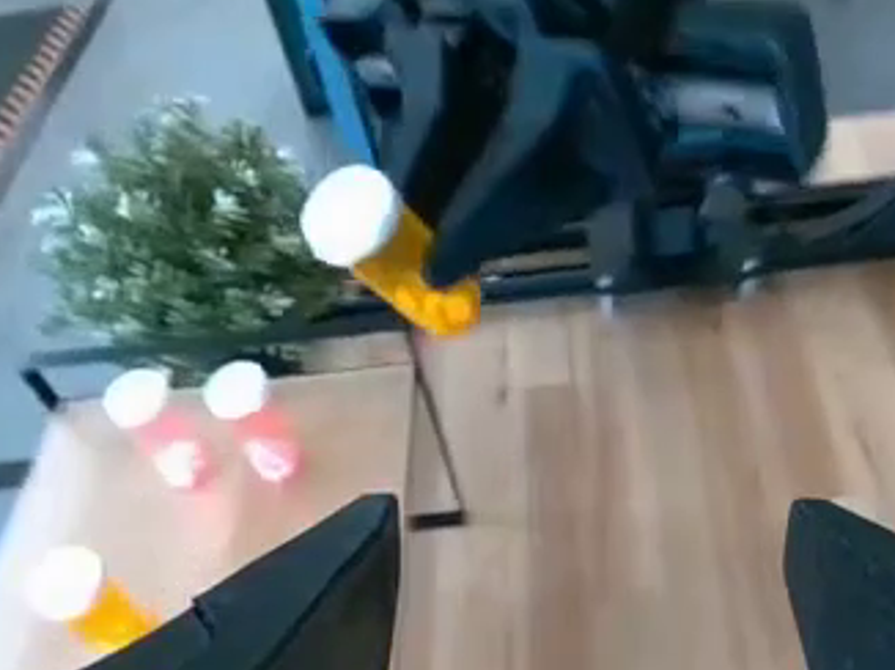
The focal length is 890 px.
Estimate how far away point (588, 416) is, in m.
0.609
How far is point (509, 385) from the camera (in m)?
0.638
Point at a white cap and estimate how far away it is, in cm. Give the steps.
Location: (64, 583)
Edges: (26, 584), (102, 584)
Apparent size = 102 - 26 = 76 px
Actual size ≈ 2.9 cm
Distance = focal length · actual size / apparent size = 890 · 2.9 / 76 = 34.0 cm
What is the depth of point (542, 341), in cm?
66.0
